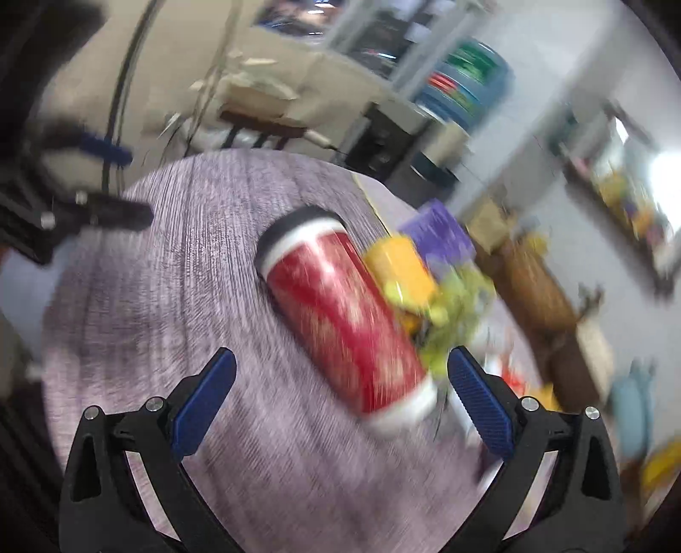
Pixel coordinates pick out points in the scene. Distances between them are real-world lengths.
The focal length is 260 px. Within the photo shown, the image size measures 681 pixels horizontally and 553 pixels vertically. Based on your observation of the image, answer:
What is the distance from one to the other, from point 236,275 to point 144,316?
0.094 metres

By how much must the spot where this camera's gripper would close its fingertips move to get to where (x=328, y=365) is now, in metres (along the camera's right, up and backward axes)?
(-0.010, -0.027, -0.049)

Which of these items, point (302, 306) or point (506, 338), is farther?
point (506, 338)

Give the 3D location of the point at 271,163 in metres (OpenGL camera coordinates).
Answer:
(-0.119, 0.189, -0.402)

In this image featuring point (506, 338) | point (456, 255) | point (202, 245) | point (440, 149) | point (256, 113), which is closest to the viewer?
point (202, 245)

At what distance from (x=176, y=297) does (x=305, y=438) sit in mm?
146

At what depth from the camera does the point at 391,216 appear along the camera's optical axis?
0.509 m

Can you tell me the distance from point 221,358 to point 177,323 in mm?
100

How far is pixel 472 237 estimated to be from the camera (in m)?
0.918

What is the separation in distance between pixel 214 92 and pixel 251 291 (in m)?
0.625

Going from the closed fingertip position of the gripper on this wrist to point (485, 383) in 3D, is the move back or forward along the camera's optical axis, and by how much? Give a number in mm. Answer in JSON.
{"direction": "back", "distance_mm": 51}

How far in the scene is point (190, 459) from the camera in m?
0.110

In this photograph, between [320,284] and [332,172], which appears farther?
[332,172]

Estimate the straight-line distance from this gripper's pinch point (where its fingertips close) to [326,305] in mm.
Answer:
49

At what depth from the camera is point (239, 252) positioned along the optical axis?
9.60 inches

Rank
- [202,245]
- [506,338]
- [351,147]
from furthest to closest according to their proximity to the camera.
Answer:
[351,147] > [506,338] > [202,245]

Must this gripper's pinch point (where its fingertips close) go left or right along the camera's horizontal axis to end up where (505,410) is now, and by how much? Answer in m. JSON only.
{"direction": "right", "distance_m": 0.051}

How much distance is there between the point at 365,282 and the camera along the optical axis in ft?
0.606

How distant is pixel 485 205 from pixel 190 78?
1265 millimetres

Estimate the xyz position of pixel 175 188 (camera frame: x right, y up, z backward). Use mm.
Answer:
(-192, 100, -246)

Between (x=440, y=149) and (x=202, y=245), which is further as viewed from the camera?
(x=440, y=149)

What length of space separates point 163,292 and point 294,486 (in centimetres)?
17.3

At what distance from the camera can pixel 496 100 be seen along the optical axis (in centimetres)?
74.7

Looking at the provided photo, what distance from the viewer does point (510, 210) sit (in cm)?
83.7

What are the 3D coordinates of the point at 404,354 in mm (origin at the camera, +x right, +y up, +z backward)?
(43, -55, -170)

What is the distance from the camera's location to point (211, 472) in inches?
4.39

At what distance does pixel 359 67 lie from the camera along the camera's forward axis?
0.840 metres
